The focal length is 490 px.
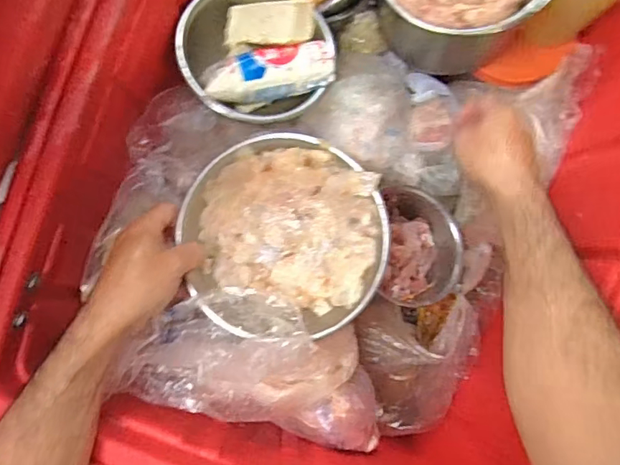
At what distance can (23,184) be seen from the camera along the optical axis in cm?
35.5

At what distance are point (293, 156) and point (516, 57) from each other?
1.041 ft

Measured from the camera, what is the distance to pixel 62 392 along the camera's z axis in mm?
312

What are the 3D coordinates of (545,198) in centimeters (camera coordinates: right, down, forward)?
(16.8, -2.5, 38.0)

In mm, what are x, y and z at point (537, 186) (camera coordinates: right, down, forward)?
(165, -34, 387)

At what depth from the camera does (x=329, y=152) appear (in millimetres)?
418

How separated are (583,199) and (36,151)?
1.602ft

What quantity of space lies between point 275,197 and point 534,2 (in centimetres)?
29.6

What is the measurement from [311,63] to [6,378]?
384 millimetres

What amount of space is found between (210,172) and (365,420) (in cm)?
27.7

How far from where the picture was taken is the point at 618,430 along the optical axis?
0.962 ft

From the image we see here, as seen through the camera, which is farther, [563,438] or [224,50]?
[224,50]

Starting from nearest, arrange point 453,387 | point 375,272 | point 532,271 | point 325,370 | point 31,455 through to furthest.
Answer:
point 31,455 → point 532,271 → point 375,272 → point 325,370 → point 453,387

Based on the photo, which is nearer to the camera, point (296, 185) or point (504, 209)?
point (504, 209)

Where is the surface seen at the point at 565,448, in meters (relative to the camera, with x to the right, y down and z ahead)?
(0.146, 0.126, 0.309)

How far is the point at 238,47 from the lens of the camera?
0.481 meters

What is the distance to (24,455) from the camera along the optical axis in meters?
0.293

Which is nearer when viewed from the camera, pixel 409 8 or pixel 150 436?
pixel 150 436

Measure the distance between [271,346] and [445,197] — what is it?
308 millimetres

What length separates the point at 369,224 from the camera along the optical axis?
0.424m

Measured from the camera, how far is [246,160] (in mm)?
426

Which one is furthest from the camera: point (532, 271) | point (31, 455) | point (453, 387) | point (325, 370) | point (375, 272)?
point (453, 387)

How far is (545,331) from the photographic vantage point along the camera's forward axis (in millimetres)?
343
